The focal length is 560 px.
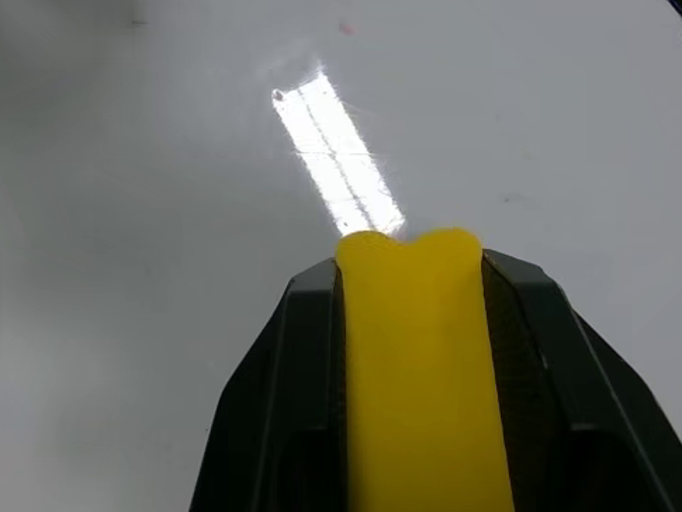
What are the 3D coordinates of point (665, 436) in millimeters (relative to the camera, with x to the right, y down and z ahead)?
(37, 20, 62)

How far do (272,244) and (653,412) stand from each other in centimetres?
7.9

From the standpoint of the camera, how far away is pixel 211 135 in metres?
0.124

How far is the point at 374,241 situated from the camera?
0.097m

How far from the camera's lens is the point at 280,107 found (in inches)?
4.98

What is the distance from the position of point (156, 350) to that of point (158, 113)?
0.053 m

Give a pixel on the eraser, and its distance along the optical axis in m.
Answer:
[419,381], 0.085 m

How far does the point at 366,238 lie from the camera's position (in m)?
0.097

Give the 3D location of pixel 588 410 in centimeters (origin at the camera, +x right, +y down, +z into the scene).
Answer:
(2.8, 1.7, 6.2)

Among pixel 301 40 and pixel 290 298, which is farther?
pixel 301 40

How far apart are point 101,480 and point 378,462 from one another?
0.191ft

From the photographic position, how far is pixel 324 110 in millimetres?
127

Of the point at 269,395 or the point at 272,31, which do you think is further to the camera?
the point at 272,31

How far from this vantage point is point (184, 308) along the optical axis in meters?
0.115

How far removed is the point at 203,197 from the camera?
0.397 ft

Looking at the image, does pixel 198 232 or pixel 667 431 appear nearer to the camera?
pixel 667 431

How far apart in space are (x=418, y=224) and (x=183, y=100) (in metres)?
0.060

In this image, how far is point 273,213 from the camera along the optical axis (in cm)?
12.2
